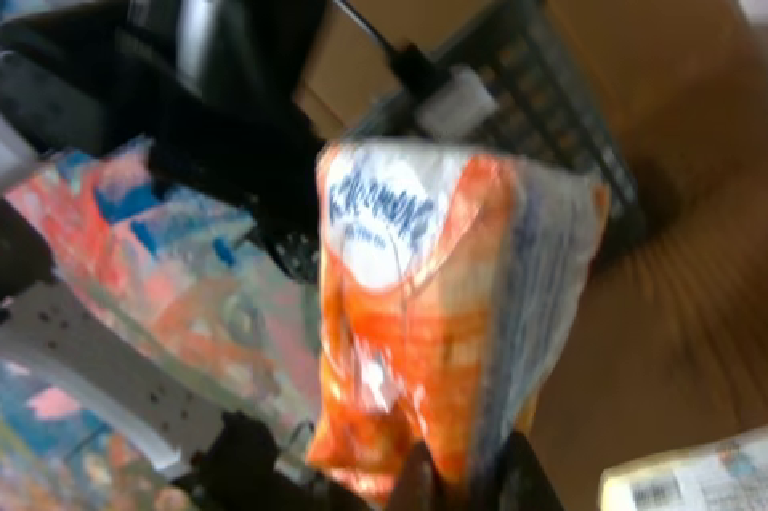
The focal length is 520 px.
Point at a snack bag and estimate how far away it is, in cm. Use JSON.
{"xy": [460, 226], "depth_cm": 7.5}
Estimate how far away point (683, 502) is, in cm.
25.8
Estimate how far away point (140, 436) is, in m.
0.45
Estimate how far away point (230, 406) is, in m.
1.20
